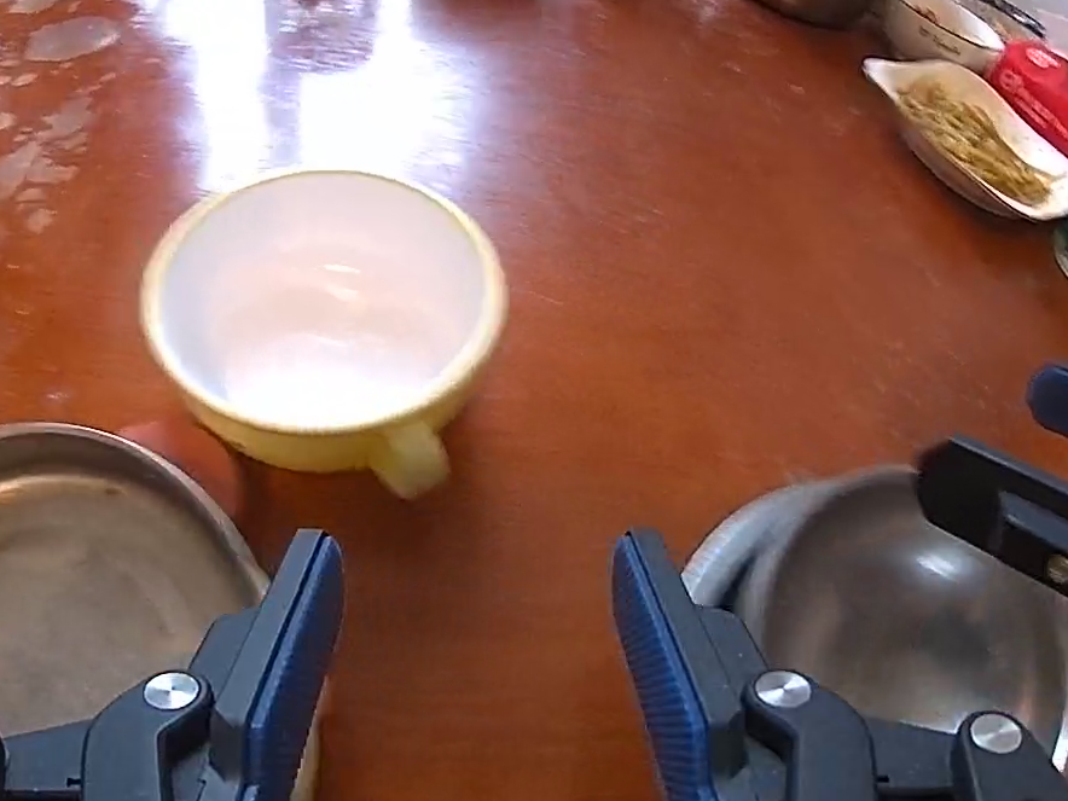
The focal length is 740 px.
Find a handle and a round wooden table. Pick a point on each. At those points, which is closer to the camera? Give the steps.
Handle: pixel (411, 460), depth: about 20.6 cm
Round wooden table: pixel (611, 141), depth: about 37.7 cm
Comparison: 20.6 < 37.7
Closer to the camera: handle
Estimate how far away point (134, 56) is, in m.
0.38
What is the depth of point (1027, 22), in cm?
56.9
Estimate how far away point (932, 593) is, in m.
0.18
